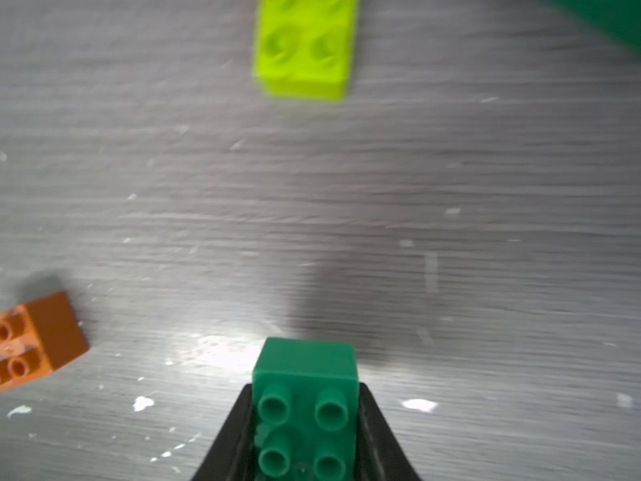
Input: Tell me the distance between the camera and the dark green lego brick near <305, 362>.
[1] 3.1 in [2] 4.8 in
Output: 1
Input: Tell me the distance between the camera and the point at <462, 265>.
[1] 9.5 in [2] 4.4 in
Output: 2
Input: Tell me the distance between the camera and the point at <415, 366>.
[1] 4.7 in [2] 2.4 in [3] 9.4 in [4] 18.7 in
Output: 1
